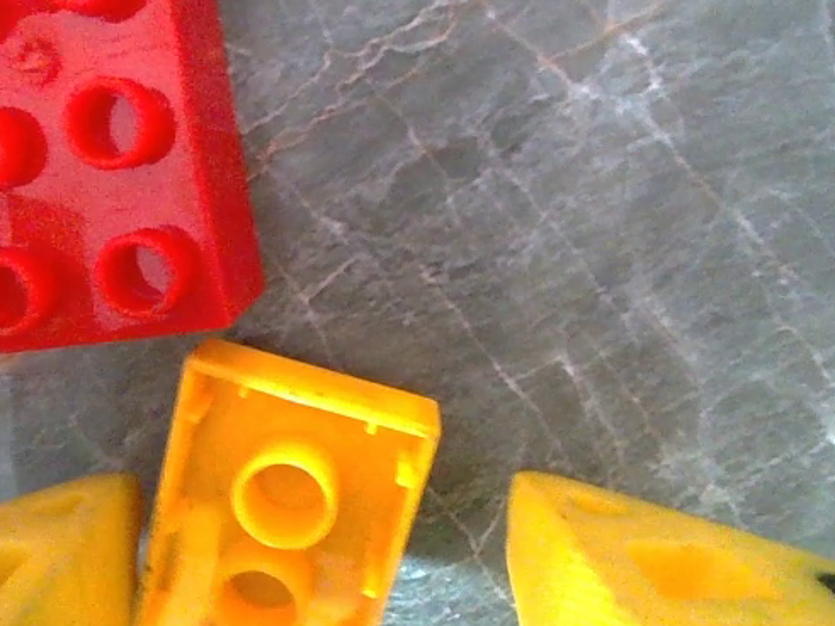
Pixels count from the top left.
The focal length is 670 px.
Question: If every pixel's x is replaced by image width minus x, does the upturned orange brick @ (283, 533) then sit to the left or right of the red brick @ (62, 108)?
Answer: left

Question: Suppose another picture is butted against this photo's left edge. Is the red brick @ (62, 108) nearer that shared border than the opposite edge?
Answer: yes

Question: A graduated filter darkens the photo progressively toward its top edge. Which of the red brick @ (62, 108) or the upturned orange brick @ (283, 533) gets darkened more?
Answer: the red brick

Question: If a scanner read this picture from top to bottom, which of the red brick @ (62, 108) or the upturned orange brick @ (283, 533) would get scanned last?
Answer: the upturned orange brick

